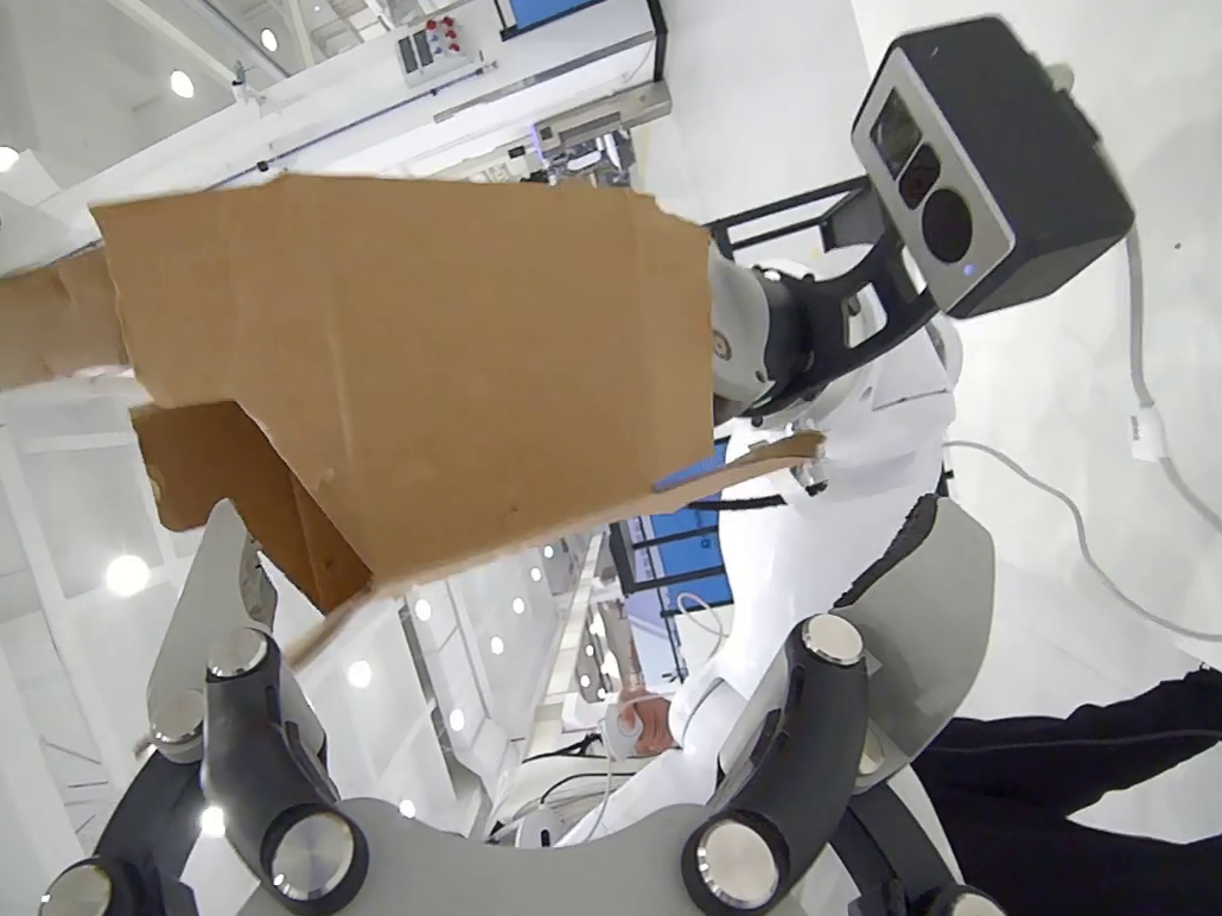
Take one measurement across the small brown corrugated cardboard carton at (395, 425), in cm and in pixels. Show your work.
True span ≈ 7.9 cm
Edges: (322, 177), (439, 574)
Span in the image = √((439 − 322)² + (574 − 177)²) = 414 px
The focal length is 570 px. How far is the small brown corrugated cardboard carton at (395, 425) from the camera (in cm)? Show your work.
Depth = focal length × true span / span in the image = 570 × 7.9 / 414 = 10.9 cm
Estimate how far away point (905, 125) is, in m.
0.132
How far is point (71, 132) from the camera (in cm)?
339.2
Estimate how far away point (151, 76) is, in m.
3.800
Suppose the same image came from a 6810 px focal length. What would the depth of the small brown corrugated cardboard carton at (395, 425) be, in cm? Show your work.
Depth = focal length × true span / span in the image = 6810 × 7.9 / 414 = 129.9 cm
